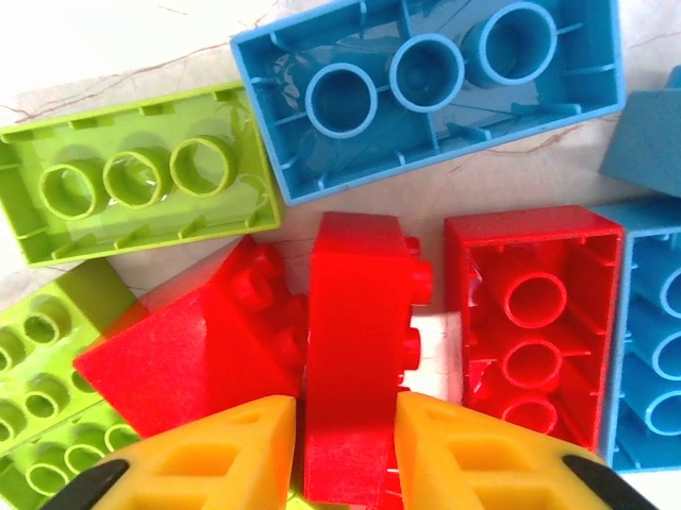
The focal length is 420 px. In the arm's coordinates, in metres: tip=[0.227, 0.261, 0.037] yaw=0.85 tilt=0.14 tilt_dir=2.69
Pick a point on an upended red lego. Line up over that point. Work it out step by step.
Upended red lego: pixel (356, 308)
Spot straight below the gripper: (342, 413)
Offset right in the image ≈ 0.003 m
Offset up in the image ≈ 0.027 m
Image right, in the arm's axes = (cos(yaw), sin(yaw)) = (cos(0.85), sin(0.85)) = (0.660, 0.751)
Image up, in the arm's axes = (-sin(yaw), cos(yaw)) = (-0.751, 0.660)
Move = offset right * image right + offset up * image up = 0.003 * (0.660, 0.751) + 0.027 * (-0.751, 0.660) = (-0.018, 0.020) m
Goal = tip + move = (0.227, 0.261) + (-0.018, 0.020) = (0.209, 0.281) m
Length of the move = sqrt((-0.018)^2 + 0.020^2) = 0.027 m
Lined up to begin with (within 0.02 m)? 0.027 >= 0.02, so no
